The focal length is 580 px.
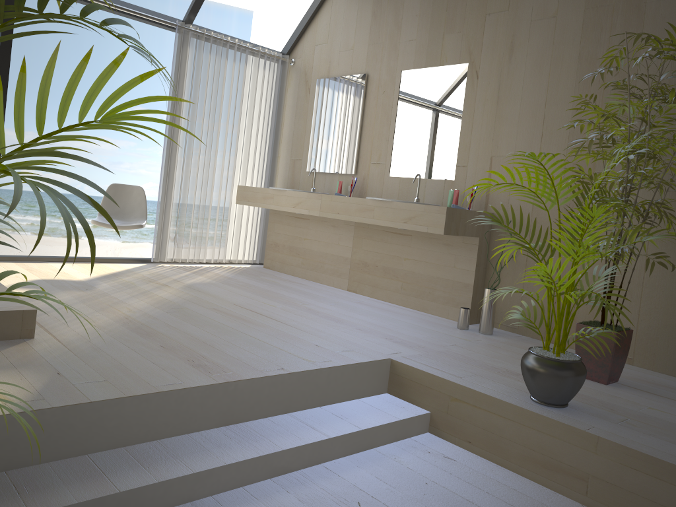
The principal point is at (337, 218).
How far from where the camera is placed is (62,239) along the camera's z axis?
14.1m

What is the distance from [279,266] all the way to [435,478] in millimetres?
3506

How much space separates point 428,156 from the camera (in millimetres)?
4492

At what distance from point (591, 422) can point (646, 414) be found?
0.36 m

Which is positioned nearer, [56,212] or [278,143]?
[278,143]

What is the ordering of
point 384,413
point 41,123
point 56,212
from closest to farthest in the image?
point 41,123 → point 384,413 → point 56,212

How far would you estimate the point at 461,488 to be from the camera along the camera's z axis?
2.14 meters

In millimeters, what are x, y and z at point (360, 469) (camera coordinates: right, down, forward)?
(86, 948, 2212)

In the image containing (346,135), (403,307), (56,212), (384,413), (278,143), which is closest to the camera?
(384,413)

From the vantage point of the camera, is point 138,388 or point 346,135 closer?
point 138,388

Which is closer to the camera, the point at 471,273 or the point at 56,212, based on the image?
the point at 471,273

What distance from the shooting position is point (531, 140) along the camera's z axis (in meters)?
3.86

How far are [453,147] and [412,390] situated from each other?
213 centimetres

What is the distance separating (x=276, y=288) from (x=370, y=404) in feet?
6.70

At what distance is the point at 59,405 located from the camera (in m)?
1.83

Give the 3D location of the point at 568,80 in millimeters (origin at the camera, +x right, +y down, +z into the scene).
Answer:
(1460, -871, 3698)

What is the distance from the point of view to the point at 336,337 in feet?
10.4

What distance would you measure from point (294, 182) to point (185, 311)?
2.51m

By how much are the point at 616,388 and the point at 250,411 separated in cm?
174

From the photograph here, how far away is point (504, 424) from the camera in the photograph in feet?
7.81

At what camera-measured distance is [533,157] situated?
7.32ft

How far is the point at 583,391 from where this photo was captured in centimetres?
266

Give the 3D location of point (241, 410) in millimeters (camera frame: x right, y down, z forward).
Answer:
(-376, 749, 2274)
